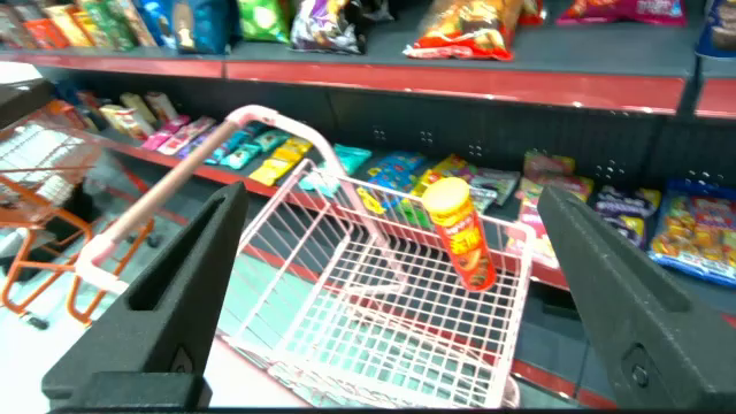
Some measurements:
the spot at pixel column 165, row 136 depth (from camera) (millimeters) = 1734
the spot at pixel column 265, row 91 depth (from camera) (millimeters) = 1327
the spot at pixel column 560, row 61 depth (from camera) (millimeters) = 529
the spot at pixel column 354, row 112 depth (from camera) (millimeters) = 1178
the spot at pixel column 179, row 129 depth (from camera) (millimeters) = 1732
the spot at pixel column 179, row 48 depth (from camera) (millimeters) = 1024
